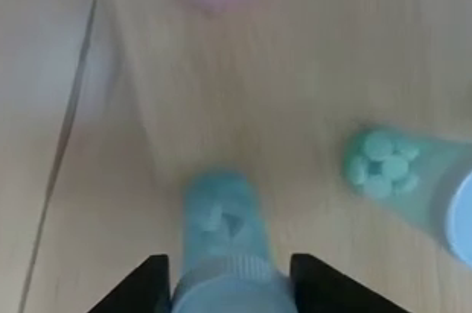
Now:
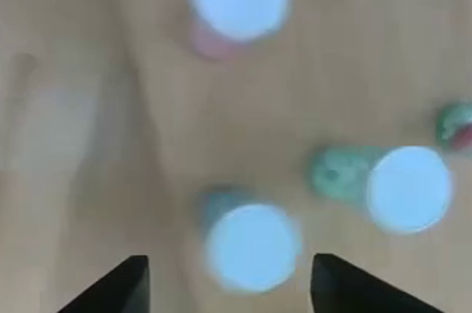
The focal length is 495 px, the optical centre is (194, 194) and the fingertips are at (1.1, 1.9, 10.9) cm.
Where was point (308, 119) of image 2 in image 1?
[344, 89]
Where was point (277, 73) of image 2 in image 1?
[306, 29]
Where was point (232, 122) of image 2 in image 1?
[242, 96]
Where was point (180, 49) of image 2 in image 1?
out of view
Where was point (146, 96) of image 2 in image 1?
[127, 61]
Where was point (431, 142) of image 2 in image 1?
out of view
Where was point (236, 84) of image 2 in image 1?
[250, 45]
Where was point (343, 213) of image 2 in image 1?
[386, 214]
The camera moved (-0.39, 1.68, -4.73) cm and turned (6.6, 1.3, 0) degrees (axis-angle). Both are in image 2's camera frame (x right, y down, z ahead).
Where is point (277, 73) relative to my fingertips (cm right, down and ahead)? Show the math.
Match in image 1: (306, 29)
Lens distortion: small
Without the rotation = (306, 29) rotated by (-6.6, -1.3, 0) degrees = (291, 91)
Disparity in y = 91 − 73 = 18 px
Pixels from centre = 91 − 194 = -103 px
Depth = (focal length × move down − pixels from centre × move ahead) / disparity = (495 × 1.68 − (-103) × (-4.73)) / 18 = (831.6 − 487.19) / 18 = 344.41 / 18 = 19.1 cm
Right of the camera = (x − centre x) × depth / focal length = (277 − 194) × 19.1 / 495 = 3.2 cm
Down from the camera = (y − centre y) × depth / focal length = (73 − 194) × 19.1 / 495 = -4.7 cm
From the fingertips = (right, down, depth) − fingertips = (3.2, -4.7, 19.1) − (1.1, 1.9, 10.9) = (2.1, -6.6, 8.2) cm
Between the fingers? no
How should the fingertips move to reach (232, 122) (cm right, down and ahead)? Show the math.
Match in image 1: (242, 96)
Lens distortion: small
Without the rotation = (242, 96) rotated by (-6.6, -1.3, 0) degrees = (230, 154)
Disparity in y = 154 − 122 = 32 px
Pixels from centre = 154 − 194 = -40 px
Depth = (focal length × move down − pixels from centre × move ahead) / disparity = (495 × 1.68 − (-40) × (-4.73)) / 32 = (831.6 − 189.2) / 32 = 642.4 / 32 = 20.1 cm
Right of the camera = (x − centre x) × depth / focal length = (232 − 194) × 20.1 / 495 = 1.5 cm
Down from the camera = (y − centre y) × depth / focal length = (122 − 194) × 20.1 / 495 = -2.9 cm
From the fingertips = (right, down, depth) − fingertips = (1.5, -2.9, 20.1) − (1.1, 1.9, 10.9) = (0.4, -4.8, 9.2) cm
Between the fingers? no
